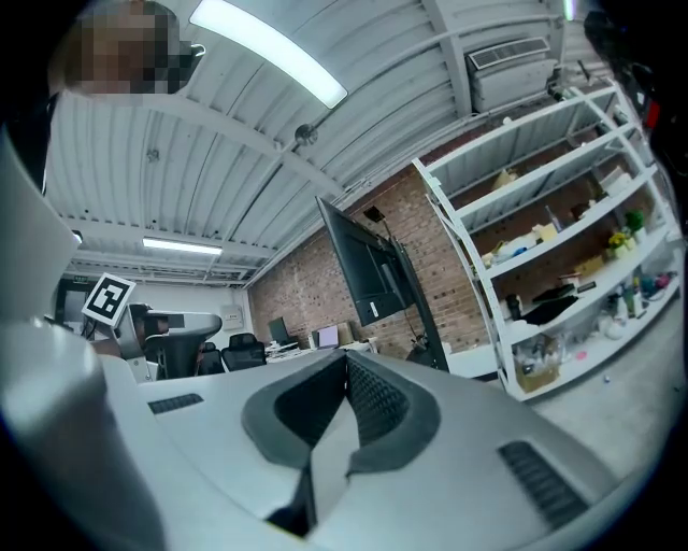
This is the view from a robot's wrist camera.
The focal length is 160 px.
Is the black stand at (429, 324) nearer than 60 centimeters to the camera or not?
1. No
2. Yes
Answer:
1.
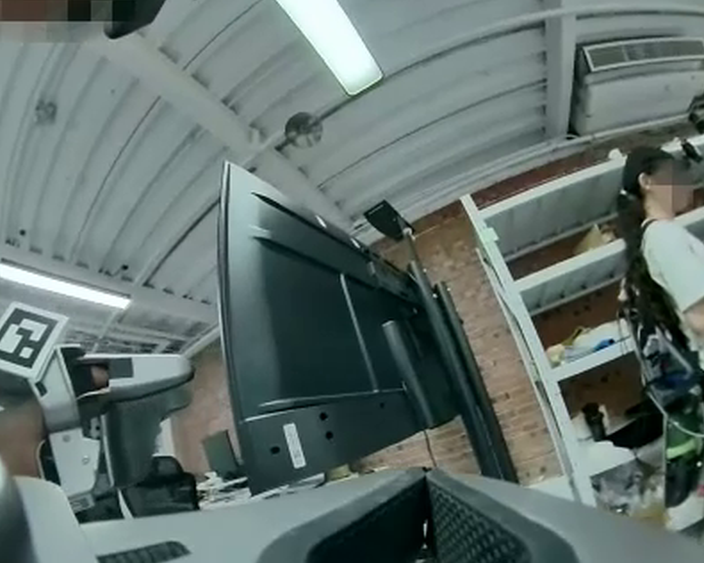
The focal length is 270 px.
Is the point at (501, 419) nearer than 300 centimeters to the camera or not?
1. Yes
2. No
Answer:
1.
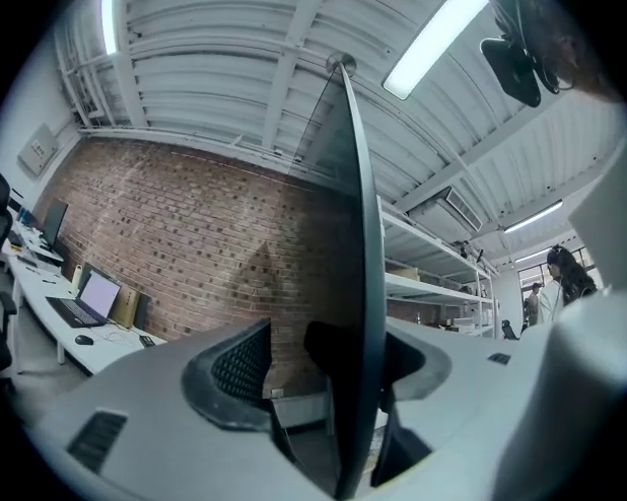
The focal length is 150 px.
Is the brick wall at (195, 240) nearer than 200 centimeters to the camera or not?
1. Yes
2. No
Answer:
1.
